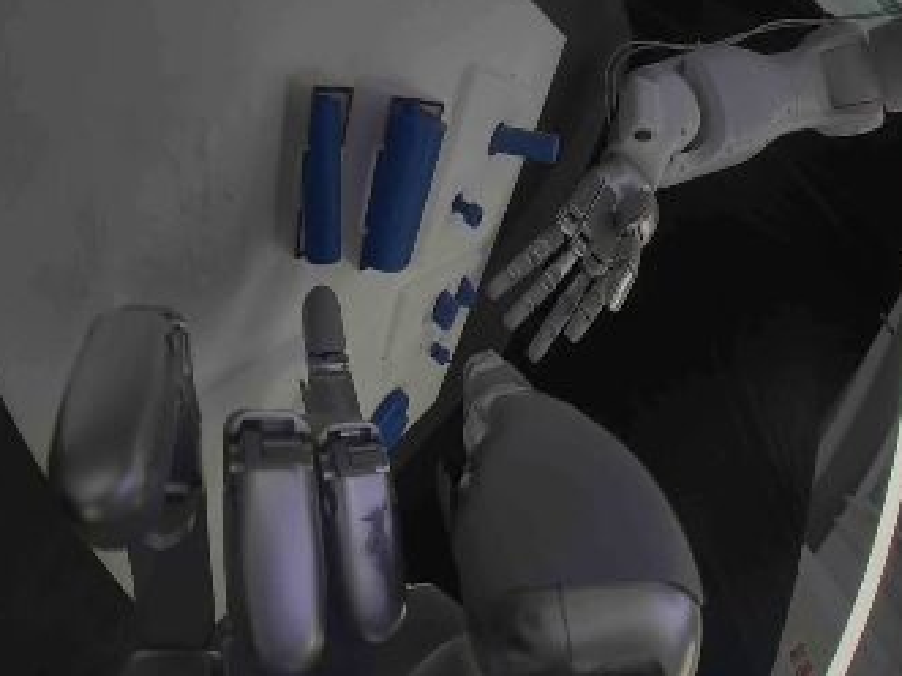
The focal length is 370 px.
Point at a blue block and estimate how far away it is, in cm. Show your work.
Position in the image: (404, 173)
Edge pixels: (374, 180), (427, 194)
Span in the image = √((427 − 374)² + (194 − 180)²) = 55 px
True span ≈ 2.6 cm
Distance = focal length × true span ÷ span in the image = 370 × 2.6 ÷ 55 = 17.5 cm
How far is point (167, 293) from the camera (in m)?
0.125
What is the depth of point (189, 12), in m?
0.079
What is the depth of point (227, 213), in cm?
13.2
